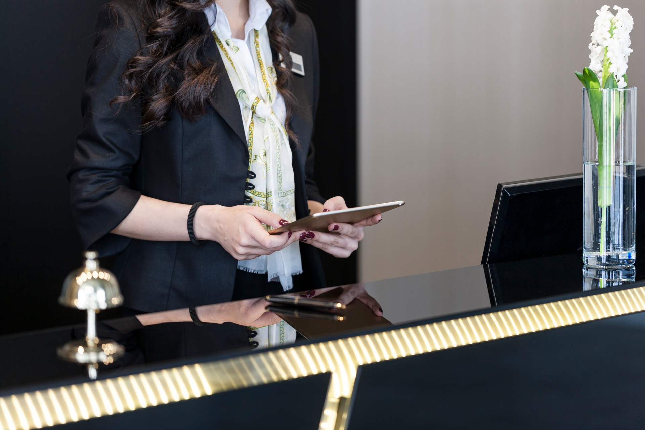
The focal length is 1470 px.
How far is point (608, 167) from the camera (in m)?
2.495
